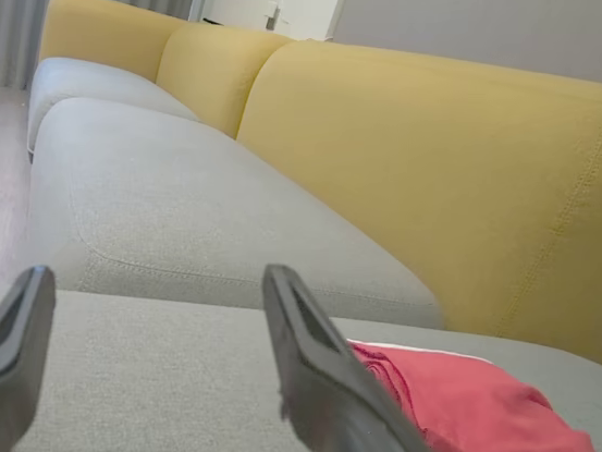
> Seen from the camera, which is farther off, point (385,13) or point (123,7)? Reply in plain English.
Point (123,7) is farther.
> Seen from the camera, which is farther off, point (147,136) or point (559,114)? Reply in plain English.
Point (147,136) is farther.
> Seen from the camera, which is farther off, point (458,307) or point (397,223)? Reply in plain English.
Point (397,223) is farther.
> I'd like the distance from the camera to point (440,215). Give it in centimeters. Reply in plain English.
Roughly 94.3 cm.
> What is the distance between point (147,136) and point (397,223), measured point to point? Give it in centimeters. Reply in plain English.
53.4 cm
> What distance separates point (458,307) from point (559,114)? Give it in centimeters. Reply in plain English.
Just about 29.9 cm.
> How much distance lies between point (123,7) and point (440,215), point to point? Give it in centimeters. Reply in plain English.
My estimate is 226.9 cm.
